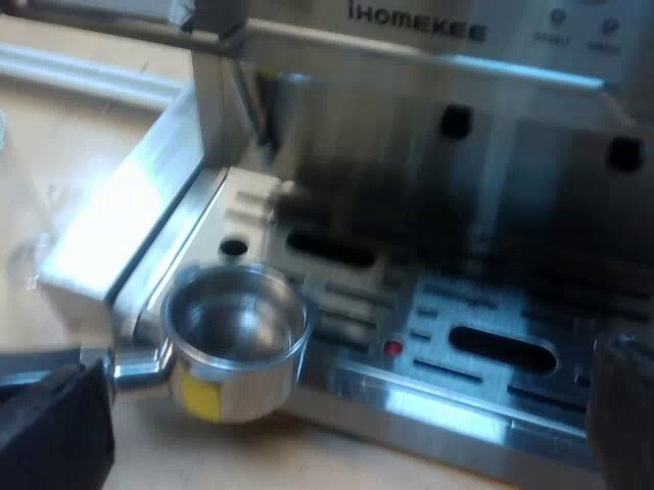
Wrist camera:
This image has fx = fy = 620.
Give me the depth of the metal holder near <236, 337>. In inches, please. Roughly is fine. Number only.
12

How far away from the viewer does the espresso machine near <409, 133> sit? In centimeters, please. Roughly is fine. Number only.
35

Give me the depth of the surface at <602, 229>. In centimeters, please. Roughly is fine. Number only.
35

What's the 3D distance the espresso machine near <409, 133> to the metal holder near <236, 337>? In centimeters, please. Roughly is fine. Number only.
15

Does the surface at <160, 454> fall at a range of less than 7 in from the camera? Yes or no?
no

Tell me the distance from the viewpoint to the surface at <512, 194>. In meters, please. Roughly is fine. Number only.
0.36

